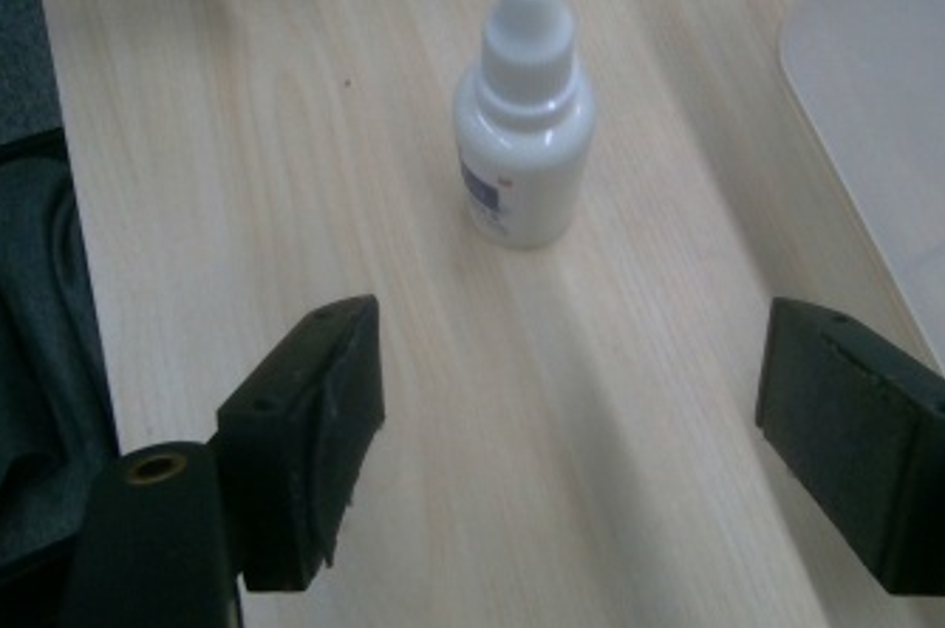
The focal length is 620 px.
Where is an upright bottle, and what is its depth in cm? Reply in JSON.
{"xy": [524, 117], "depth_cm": 12.5}
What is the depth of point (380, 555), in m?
0.154
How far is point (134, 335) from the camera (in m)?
0.167
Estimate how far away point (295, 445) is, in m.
0.070
